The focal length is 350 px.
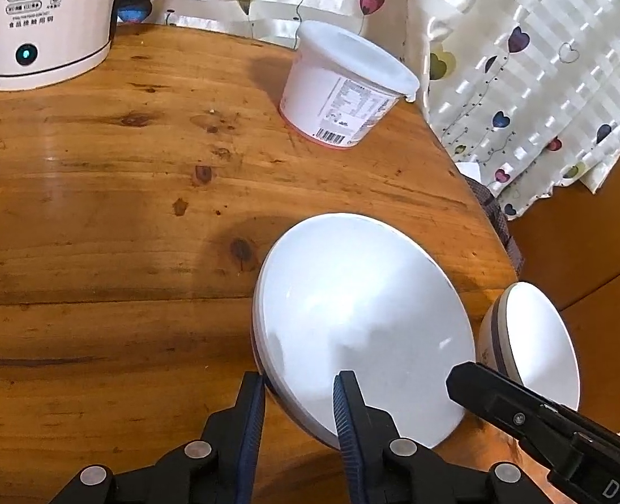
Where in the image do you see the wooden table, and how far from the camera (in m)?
(43, 231), 0.154 m

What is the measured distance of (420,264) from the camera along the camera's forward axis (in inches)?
6.96

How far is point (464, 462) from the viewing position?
188mm

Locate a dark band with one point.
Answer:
(496, 336)

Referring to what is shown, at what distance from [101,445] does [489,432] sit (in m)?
0.254

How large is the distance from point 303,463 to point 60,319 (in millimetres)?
142

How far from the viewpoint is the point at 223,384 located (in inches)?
6.16

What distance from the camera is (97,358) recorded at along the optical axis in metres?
0.135

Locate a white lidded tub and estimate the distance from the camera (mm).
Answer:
[343, 84], 254 mm

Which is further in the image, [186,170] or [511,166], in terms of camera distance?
[511,166]

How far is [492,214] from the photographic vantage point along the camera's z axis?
71.6cm

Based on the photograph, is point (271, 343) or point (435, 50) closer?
point (271, 343)

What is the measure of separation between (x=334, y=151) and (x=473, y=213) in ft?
0.613

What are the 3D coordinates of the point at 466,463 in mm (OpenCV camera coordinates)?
(110, 140, 188)

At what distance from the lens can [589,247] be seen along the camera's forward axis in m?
0.713

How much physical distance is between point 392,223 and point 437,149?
22.1 cm

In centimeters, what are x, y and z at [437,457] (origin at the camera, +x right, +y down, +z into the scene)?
(3.2, 4.8, 6.9)

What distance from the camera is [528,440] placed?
0.095 m

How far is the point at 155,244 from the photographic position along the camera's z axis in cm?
18.2

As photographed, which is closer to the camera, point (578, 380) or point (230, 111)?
point (578, 380)

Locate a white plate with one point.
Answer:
(366,322)
